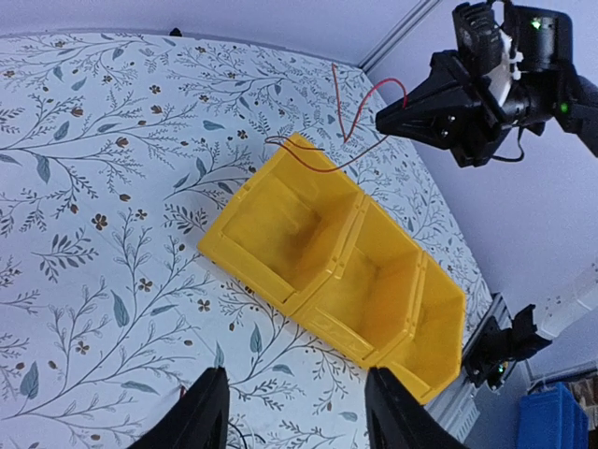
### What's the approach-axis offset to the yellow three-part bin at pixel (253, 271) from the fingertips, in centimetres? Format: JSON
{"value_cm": 19.5}

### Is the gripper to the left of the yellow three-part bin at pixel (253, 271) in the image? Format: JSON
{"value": false}

